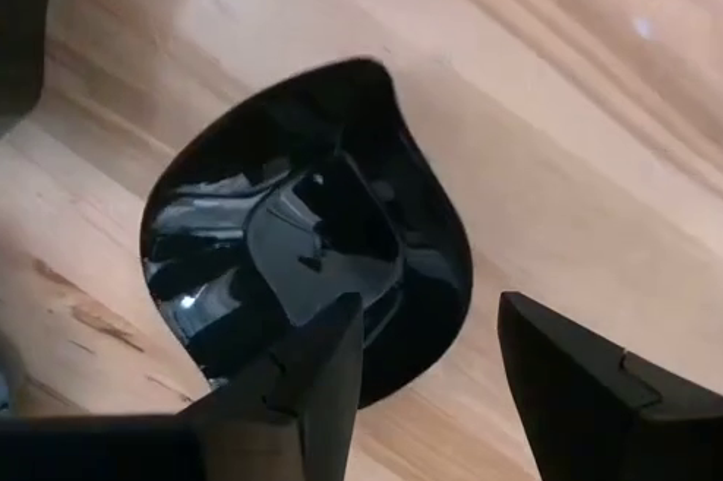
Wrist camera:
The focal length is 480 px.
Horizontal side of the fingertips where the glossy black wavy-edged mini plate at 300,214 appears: left
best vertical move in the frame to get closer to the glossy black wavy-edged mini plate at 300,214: up
